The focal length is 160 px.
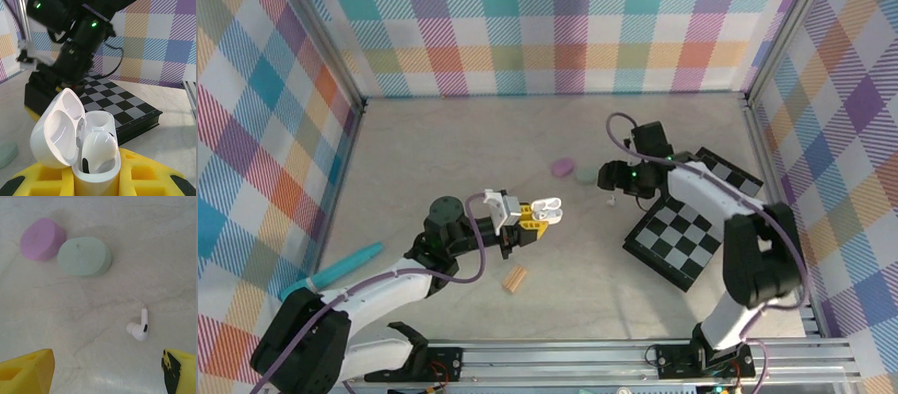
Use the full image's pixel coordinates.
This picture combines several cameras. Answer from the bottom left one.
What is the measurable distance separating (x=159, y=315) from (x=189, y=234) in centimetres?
8.2

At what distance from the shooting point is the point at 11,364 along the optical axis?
0.073m

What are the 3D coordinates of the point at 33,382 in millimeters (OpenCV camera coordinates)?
(-28, 38, 70)

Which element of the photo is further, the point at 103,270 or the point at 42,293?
the point at 42,293

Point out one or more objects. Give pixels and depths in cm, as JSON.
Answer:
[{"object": "pale green case", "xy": [84, 256], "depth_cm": 16.6}]

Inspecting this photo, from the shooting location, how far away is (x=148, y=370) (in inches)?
6.52

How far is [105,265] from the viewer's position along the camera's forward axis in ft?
0.545

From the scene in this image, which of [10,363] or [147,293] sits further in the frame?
[147,293]

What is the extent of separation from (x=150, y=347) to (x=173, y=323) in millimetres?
35

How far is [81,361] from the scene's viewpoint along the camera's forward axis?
20.1cm

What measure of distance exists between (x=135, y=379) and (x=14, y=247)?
248 mm

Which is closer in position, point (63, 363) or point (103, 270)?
point (103, 270)

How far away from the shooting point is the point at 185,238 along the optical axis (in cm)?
14.8

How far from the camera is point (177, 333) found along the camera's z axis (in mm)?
153

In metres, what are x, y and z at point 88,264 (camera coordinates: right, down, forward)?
(-0.010, -0.032, 0.165)

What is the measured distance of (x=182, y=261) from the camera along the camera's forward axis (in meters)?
0.149

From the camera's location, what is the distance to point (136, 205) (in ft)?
0.547

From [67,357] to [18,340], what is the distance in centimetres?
9.2
